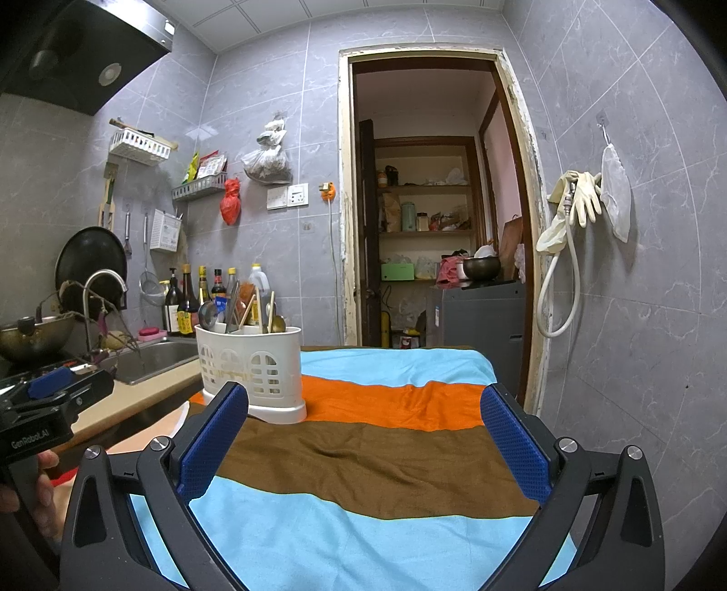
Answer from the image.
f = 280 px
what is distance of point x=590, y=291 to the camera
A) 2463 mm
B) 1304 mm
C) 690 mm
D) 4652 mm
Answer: C
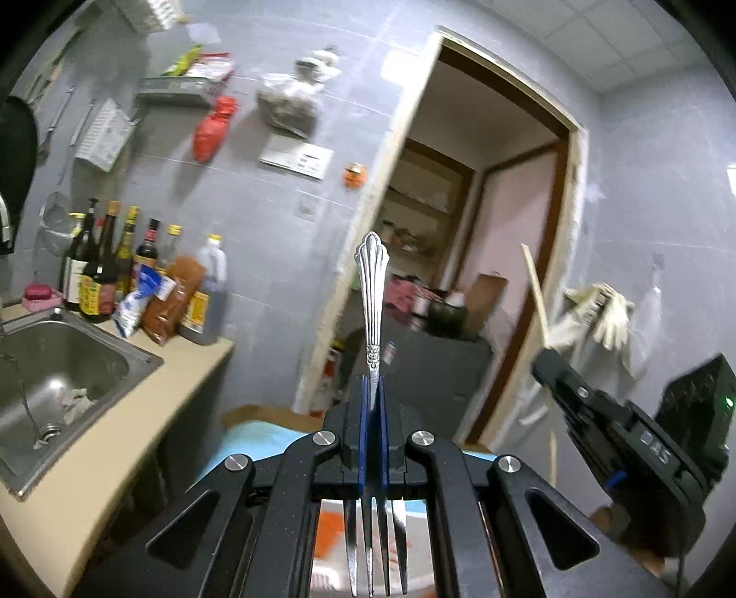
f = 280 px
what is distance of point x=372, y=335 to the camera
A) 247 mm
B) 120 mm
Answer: B
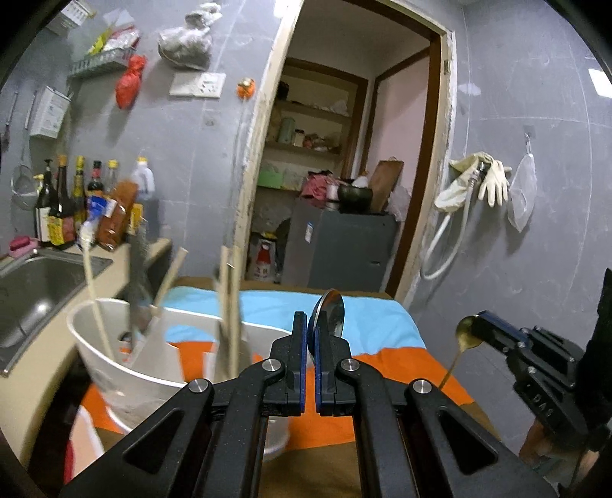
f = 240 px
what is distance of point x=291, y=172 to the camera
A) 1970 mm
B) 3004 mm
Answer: A
